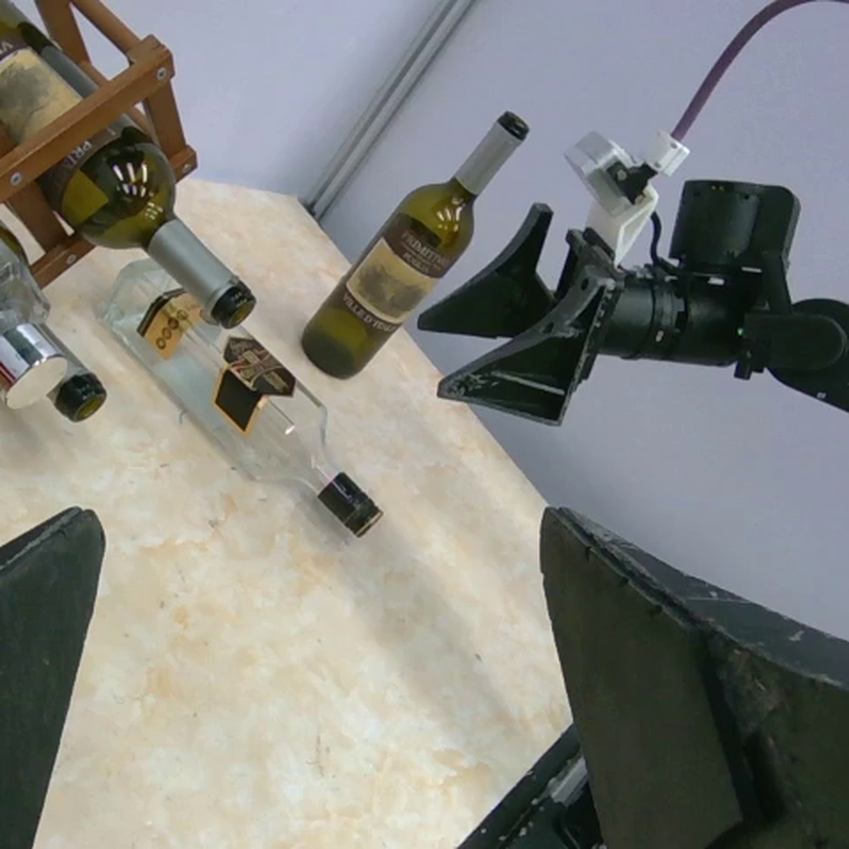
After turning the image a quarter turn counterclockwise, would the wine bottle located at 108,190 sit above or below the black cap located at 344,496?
below
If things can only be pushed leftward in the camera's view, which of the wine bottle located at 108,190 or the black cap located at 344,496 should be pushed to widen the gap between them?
the wine bottle
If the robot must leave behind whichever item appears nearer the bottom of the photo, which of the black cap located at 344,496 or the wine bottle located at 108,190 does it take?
the wine bottle
